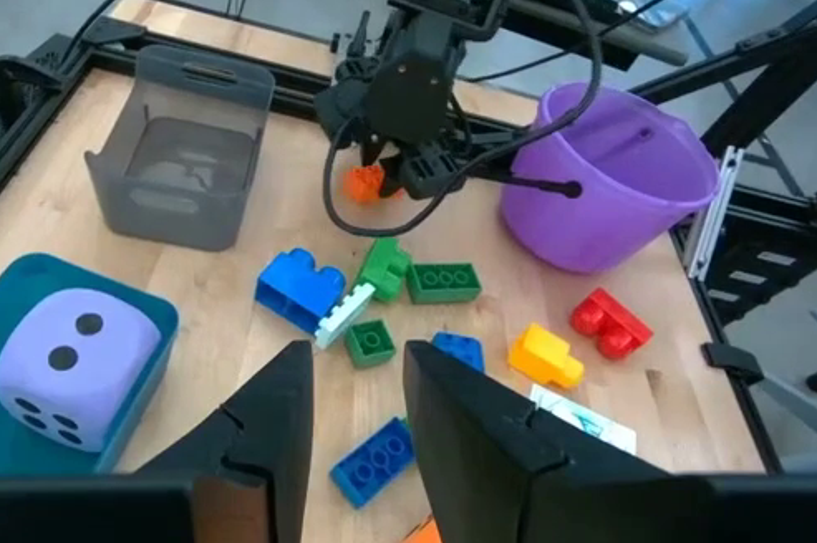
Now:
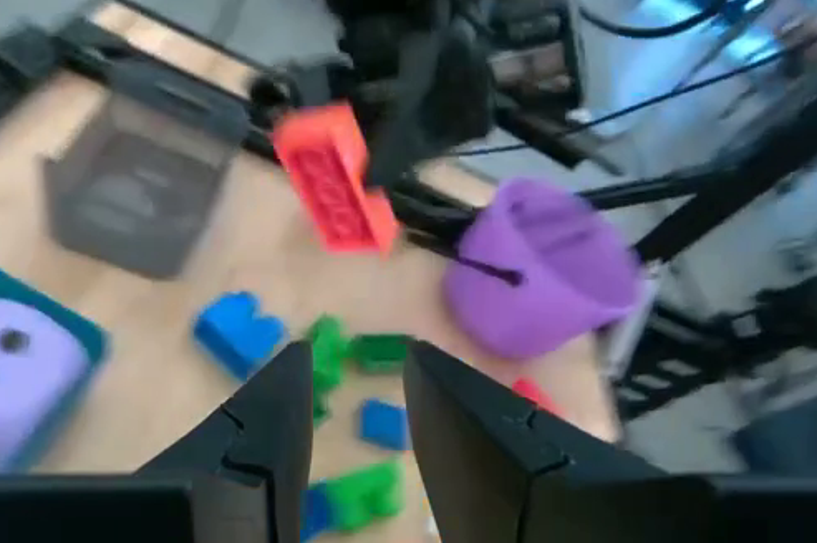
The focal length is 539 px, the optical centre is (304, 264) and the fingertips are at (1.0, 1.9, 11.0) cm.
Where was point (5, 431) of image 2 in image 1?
[98, 405]
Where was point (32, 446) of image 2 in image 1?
[124, 417]
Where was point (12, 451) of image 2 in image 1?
[107, 423]
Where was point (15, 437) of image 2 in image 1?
[108, 411]
